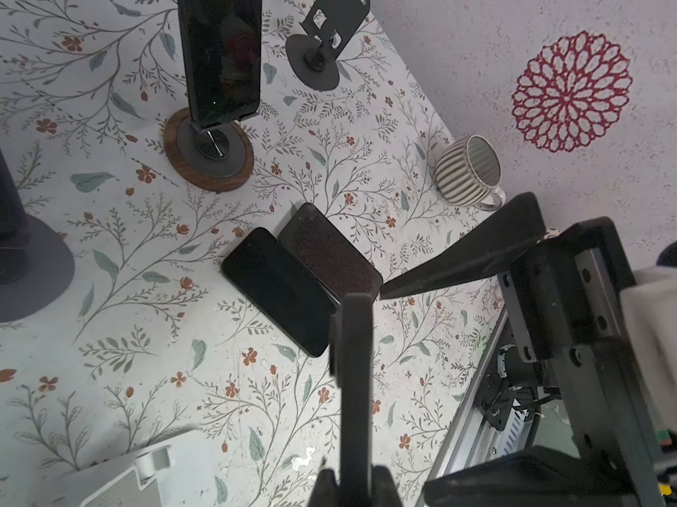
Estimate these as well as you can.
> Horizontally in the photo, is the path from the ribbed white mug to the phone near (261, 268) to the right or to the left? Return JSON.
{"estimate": "left"}
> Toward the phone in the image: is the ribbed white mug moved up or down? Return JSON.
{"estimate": "down"}
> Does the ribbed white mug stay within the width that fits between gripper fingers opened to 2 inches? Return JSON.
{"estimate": false}
